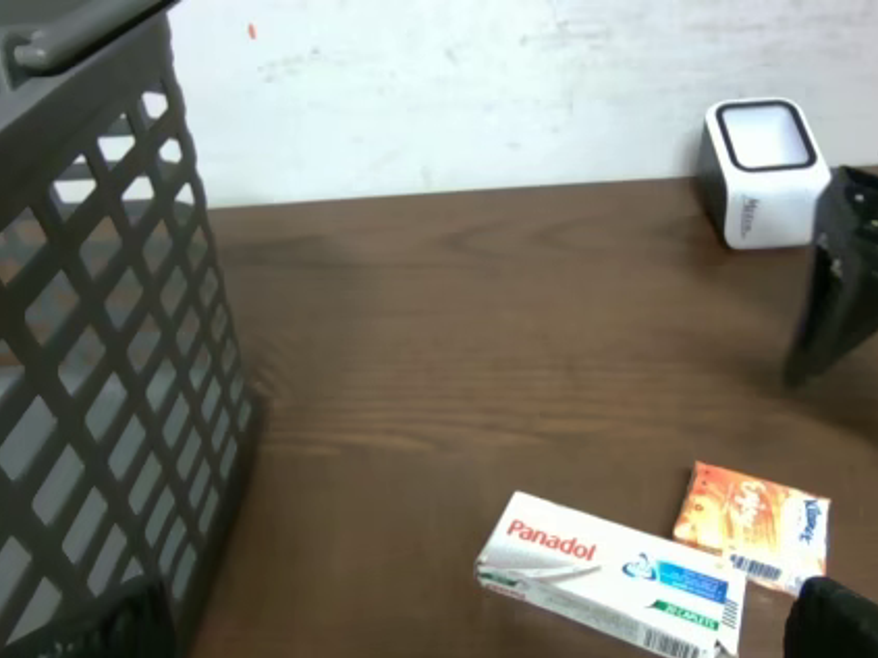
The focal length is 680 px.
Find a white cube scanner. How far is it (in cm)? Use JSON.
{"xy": [760, 169], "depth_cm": 54.1}
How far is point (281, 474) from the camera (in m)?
0.425
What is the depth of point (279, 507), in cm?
40.6
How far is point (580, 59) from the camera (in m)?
0.597
